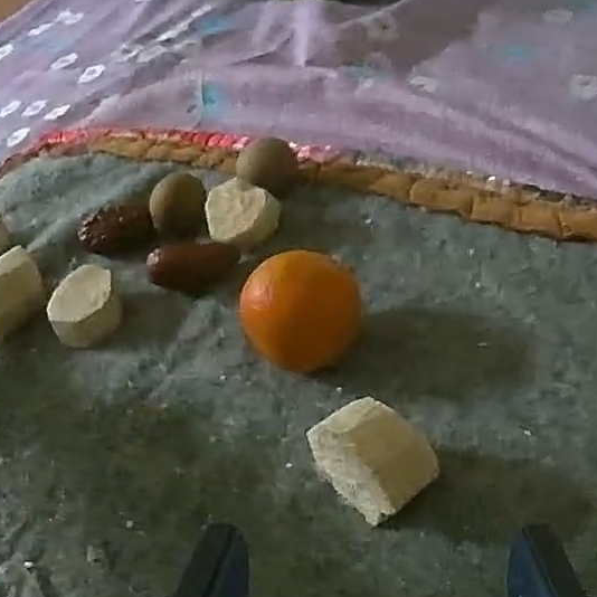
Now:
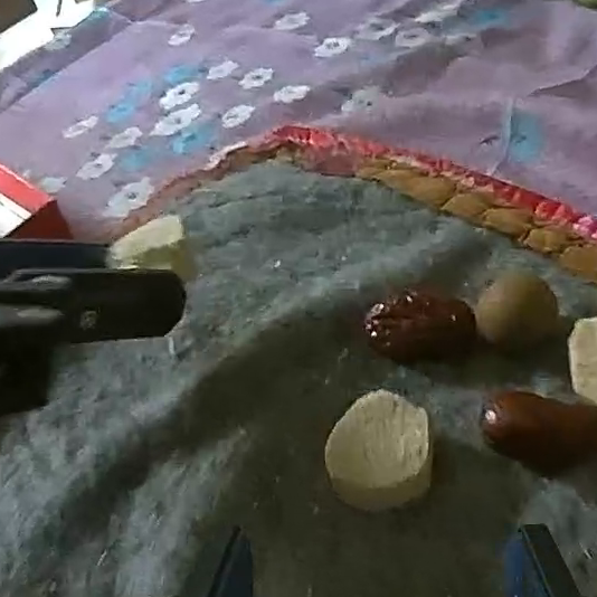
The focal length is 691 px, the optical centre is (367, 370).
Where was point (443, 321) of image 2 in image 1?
[128, 219]
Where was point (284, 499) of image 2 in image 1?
[30, 354]
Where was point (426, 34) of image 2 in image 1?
[162, 48]
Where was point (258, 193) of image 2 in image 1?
[23, 179]
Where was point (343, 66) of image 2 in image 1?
[98, 84]
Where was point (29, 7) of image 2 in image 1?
out of view
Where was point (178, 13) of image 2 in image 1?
out of view
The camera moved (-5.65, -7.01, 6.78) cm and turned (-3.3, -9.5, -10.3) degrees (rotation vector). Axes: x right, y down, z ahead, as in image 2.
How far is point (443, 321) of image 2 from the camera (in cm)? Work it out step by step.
Match in image 1: (128, 219)
Lens distortion: too large to triangulate
Depth ≈ 18.4 cm
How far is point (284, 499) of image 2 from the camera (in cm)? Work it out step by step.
Match in image 1: (30, 354)
Lens distortion: too large to triangulate
Depth ≈ 17.3 cm
